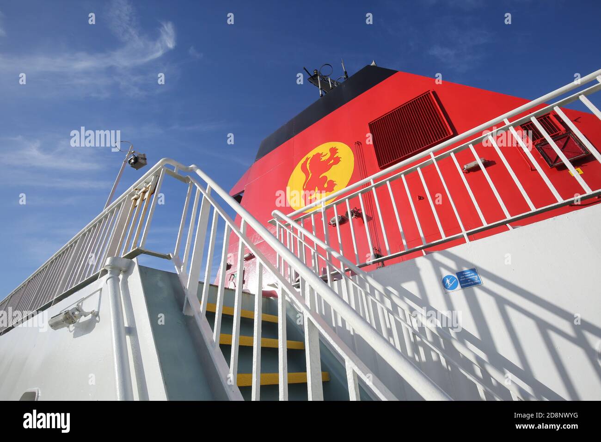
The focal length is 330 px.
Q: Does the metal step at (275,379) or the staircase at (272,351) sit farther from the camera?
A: The staircase.
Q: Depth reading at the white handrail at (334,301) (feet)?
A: 4.1 ft.
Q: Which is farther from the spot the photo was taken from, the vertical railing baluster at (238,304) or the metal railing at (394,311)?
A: The metal railing.
